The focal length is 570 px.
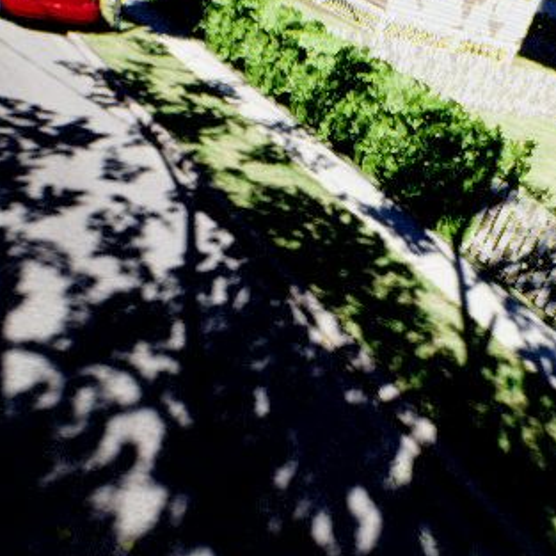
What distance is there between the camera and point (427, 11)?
2598cm

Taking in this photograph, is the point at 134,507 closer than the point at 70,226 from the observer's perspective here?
Yes

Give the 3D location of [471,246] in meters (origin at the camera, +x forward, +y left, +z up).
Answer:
(9.02, -3.21, 0.52)

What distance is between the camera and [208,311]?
612 centimetres

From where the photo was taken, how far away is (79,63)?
38.6ft

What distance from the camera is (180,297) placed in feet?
20.4

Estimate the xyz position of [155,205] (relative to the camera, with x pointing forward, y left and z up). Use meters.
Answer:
(7.76, 1.55, 0.95)

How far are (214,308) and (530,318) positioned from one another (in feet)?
14.0

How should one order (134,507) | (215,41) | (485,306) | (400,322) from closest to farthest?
(134,507), (400,322), (485,306), (215,41)

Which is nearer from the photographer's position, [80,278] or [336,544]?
[336,544]

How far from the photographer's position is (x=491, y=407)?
5631 mm

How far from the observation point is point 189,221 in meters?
7.62

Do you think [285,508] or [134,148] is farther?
[134,148]

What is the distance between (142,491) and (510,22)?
3186 cm

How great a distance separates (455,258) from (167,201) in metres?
4.23

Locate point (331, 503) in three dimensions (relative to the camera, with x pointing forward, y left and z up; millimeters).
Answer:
(4429, -437, -1778)

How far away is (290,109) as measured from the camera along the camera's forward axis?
42.1 feet

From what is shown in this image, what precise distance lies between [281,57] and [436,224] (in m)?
5.55

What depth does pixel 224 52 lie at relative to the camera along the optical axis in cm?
1402

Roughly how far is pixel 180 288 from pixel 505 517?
12.9 feet

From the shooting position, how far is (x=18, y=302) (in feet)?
18.4

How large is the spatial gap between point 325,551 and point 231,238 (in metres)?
4.33

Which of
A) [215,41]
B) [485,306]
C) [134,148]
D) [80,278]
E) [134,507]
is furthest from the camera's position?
[215,41]
